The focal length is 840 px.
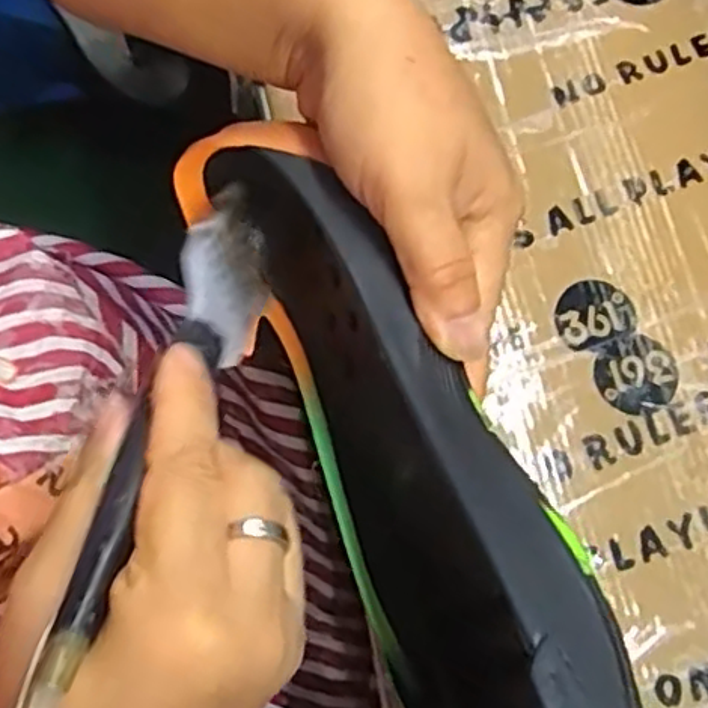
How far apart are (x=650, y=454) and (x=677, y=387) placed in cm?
3.2

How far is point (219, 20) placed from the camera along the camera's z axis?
260mm

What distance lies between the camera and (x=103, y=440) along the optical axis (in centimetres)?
22.8

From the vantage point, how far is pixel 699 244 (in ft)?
1.22

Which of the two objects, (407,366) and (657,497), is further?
(657,497)

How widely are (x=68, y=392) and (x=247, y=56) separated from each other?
143 millimetres

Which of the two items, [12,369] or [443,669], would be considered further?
[12,369]

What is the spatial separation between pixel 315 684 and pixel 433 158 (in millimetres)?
377

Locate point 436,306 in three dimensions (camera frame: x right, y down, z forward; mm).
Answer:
(23, -14, 241)

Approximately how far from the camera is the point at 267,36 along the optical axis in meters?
0.26

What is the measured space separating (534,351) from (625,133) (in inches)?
4.45

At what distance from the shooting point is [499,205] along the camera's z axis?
10.15 inches

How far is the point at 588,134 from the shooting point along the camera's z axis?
38.2cm

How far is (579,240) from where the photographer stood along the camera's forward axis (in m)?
0.37

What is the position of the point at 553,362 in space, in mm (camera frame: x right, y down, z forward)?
(84, 3, 357)

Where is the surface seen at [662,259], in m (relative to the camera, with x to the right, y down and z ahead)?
(0.134, -0.041, 0.369)

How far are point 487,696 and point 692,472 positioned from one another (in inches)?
5.64

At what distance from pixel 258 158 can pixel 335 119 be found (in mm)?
36

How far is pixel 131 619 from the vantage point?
7.31 inches

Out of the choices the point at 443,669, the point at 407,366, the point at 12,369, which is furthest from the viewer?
the point at 12,369

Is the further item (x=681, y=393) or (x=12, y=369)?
(x=681, y=393)

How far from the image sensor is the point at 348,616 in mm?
510

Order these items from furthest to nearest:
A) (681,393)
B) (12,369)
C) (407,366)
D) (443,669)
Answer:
(681,393) → (12,369) → (443,669) → (407,366)
